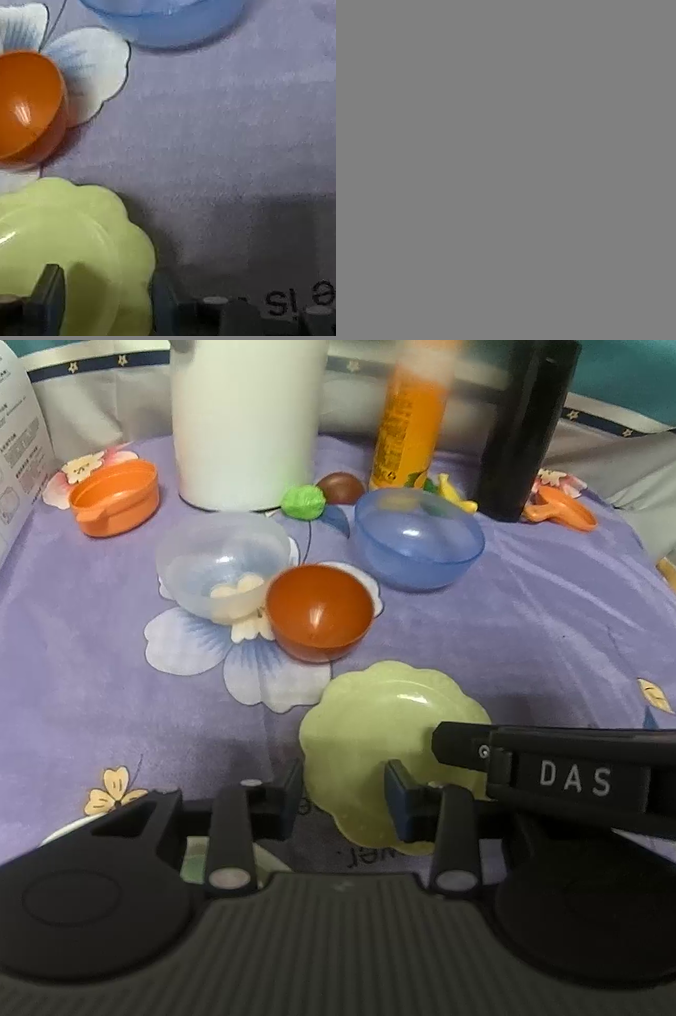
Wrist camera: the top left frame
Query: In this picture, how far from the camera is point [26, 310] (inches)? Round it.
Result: 4 inches or so.
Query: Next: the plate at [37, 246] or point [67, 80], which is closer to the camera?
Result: The plate at [37, 246] is nearer the lens.
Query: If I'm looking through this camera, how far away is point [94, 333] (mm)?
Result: Maybe 144 millimetres.
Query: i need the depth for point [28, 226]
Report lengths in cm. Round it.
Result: About 17 centimetres from the camera.
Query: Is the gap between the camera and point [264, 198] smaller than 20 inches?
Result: yes
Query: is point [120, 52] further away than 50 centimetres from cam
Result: no
